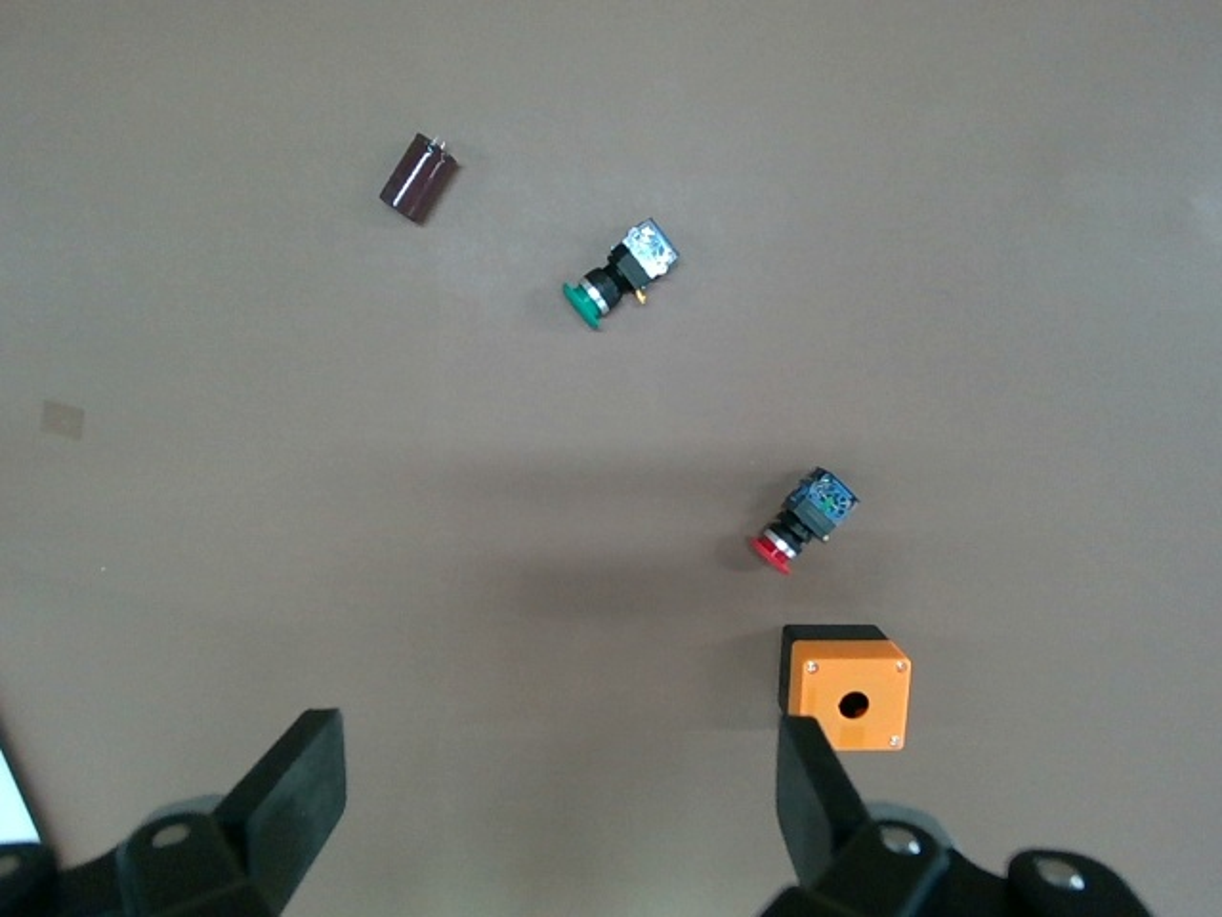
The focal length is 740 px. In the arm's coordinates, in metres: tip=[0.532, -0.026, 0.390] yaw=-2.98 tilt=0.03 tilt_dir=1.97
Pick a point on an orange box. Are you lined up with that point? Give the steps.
Orange box: pixel (846, 677)
Going straight down, the gripper lands at: (591, 463)
Offset right in the picture ≈ 0.179 m
Offset up in the picture ≈ -0.149 m
Picture right, in the arm's axes = (cos(yaw), sin(yaw)) = (cos(-2.98), sin(-2.98)) = (-0.987, -0.161)
Picture up, in the arm's axes = (-sin(yaw), cos(yaw)) = (0.161, -0.987)
Move = offset right * picture right + offset up * picture up = 0.179 * (-0.987, -0.161) + (-0.149) * (0.161, -0.987) = (-0.201, 0.118) m
Target = tip + move = (0.532, -0.026) + (-0.201, 0.118) = (0.331, 0.092) m
Length of the move = sqrt((-0.201)^2 + 0.118^2) = 0.233 m
Lined up (within 0.02 m)? 0.233 >= 0.02, so no
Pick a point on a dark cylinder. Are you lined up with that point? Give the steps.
Dark cylinder: pixel (426, 167)
Going straight down, the gripper lands at: (591, 463)
Offset right in the picture ≈ -0.106 m
Offset up in the picture ≈ 0.207 m
Picture right, in the arm's axes = (cos(yaw), sin(yaw)) = (cos(-2.98), sin(-2.98)) = (-0.987, -0.161)
Picture up, in the arm's axes = (-sin(yaw), cos(yaw)) = (0.161, -0.987)
Move = offset right * picture right + offset up * picture up = -0.106 * (-0.987, -0.161) + 0.207 * (0.161, -0.987) = (0.138, -0.187) m
Target = tip + move = (0.532, -0.026) + (0.138, -0.187) = (0.670, -0.213) m
Length of the move = sqrt(0.138^2 + (-0.187)^2) = 0.232 m
Lined up (within 0.02 m)? 0.232 >= 0.02, so no
